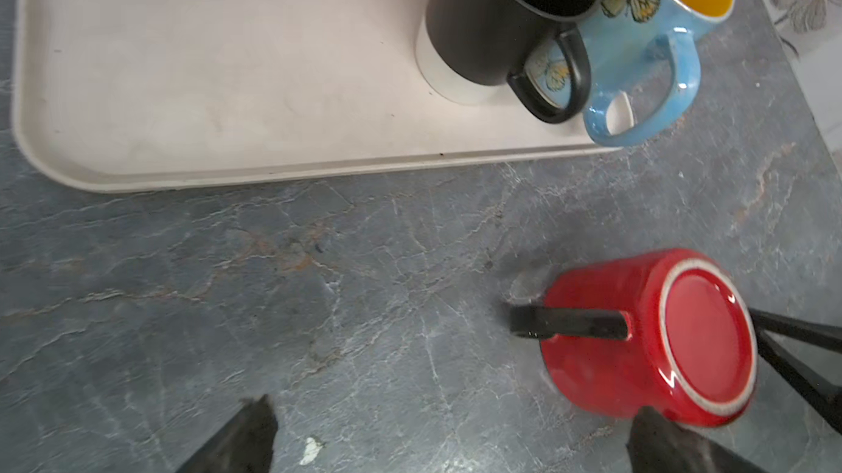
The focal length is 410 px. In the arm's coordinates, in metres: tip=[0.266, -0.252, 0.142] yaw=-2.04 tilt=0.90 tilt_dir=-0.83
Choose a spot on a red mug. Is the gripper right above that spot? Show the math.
Red mug: at (643, 329)
Spot straight below the gripper: (341, 385)
Gap right in the picture ~ 0.125 m
Gap up in the picture ~ 0.023 m
Picture right, in the arm's axes = (cos(yaw), sin(yaw)) = (cos(-2.04), sin(-2.04)) = (-0.452, -0.892)
Picture up, in the arm's axes = (-sin(yaw), cos(yaw)) = (0.892, -0.452)
Move = gap right * picture right + gap up * picture up = 0.125 * (-0.452, -0.892) + 0.023 * (0.892, -0.452) = (-0.036, -0.122) m
Target = tip + move = (0.266, -0.252) + (-0.036, -0.122) = (0.230, -0.374) m
Length of the move = sqrt((-0.036)**2 + (-0.122)**2) = 0.127 m
Lined up (within 0.02 m)? 0.127 >= 0.02, so no
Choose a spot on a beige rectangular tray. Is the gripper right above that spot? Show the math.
Beige rectangular tray: at (217, 36)
Spot straight below the gripper: (341, 385)
Gap right in the picture ~ -0.085 m
Gap up in the picture ~ 0.174 m
Picture right, in the arm's axes = (cos(yaw), sin(yaw)) = (cos(-2.04), sin(-2.04)) = (-0.452, -0.892)
Picture up, in the arm's axes = (-sin(yaw), cos(yaw)) = (0.892, -0.452)
Move = gap right * picture right + gap up * picture up = -0.085 * (-0.452, -0.892) + 0.174 * (0.892, -0.452) = (0.194, -0.003) m
Target = tip + move = (0.266, -0.252) + (0.194, -0.003) = (0.460, -0.255) m
Length of the move = sqrt(0.194**2 + (-0.003)**2) = 0.194 m
Lined up (within 0.02 m)? 0.194 >= 0.02, so no
